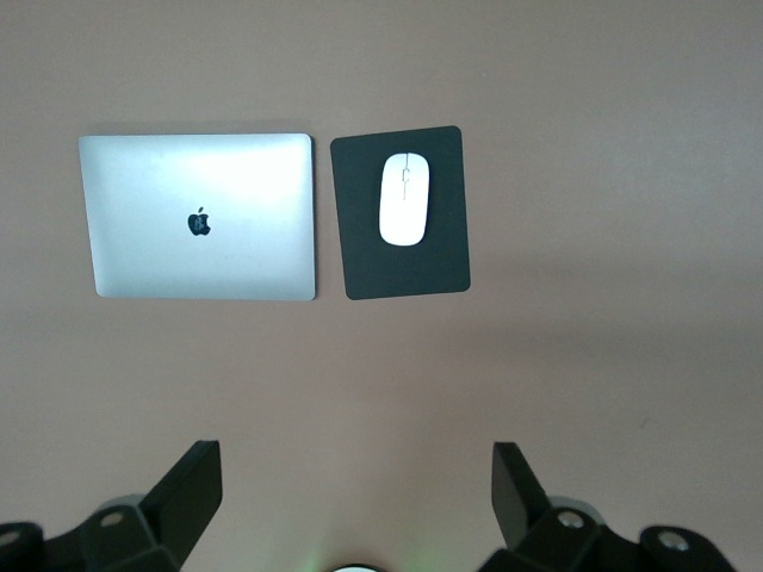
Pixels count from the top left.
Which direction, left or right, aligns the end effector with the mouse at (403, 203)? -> Right
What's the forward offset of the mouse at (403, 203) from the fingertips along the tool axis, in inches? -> About 16.8 in
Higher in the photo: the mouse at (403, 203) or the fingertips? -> The mouse at (403, 203)
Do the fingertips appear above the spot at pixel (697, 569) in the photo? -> Yes
